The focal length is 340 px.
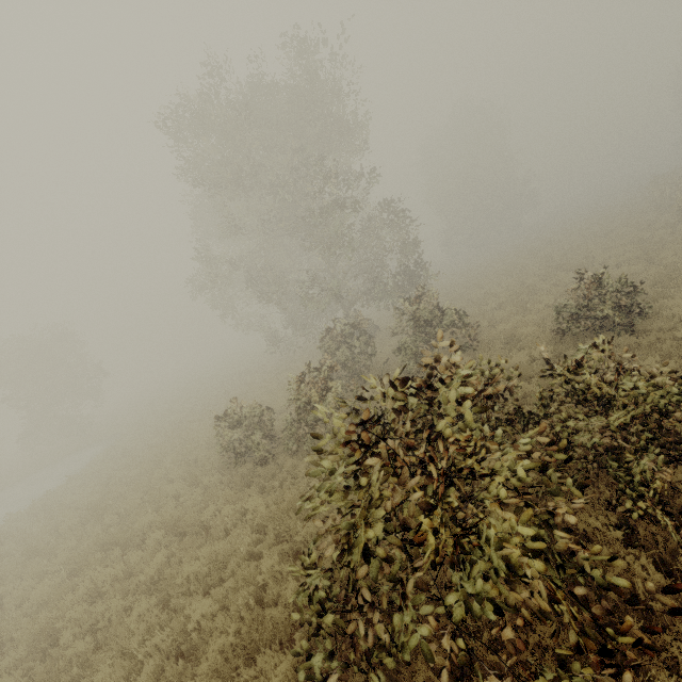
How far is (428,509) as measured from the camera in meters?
2.54

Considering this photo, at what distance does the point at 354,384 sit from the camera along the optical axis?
10.7m

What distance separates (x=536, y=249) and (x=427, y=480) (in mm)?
30875

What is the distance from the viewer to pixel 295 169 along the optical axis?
56.2 ft

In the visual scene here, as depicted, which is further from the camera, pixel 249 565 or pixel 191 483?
pixel 191 483

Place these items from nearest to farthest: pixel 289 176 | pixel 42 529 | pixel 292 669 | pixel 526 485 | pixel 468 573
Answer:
pixel 468 573 → pixel 292 669 → pixel 526 485 → pixel 42 529 → pixel 289 176

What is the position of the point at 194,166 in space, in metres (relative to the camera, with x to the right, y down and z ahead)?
(-7.75, -9.21, 18.03)

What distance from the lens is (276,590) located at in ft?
19.7

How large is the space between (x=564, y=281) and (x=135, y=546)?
1941cm

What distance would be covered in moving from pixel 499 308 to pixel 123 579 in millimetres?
17732

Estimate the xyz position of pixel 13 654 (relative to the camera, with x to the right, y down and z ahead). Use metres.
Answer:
(-6.71, 6.43, 6.98)

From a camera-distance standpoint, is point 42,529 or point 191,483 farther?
point 42,529

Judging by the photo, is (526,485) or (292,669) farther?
(526,485)

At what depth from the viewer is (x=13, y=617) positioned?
8.77m

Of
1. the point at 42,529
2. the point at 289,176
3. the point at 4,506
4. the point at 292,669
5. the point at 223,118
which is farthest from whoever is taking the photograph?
the point at 4,506

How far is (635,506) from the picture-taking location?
4.34 m

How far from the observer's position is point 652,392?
4.29 meters

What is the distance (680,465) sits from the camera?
464 cm

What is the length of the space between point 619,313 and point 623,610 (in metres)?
7.62

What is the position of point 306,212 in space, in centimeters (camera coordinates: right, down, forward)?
(-190, -705, 1872)

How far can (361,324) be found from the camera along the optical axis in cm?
1464
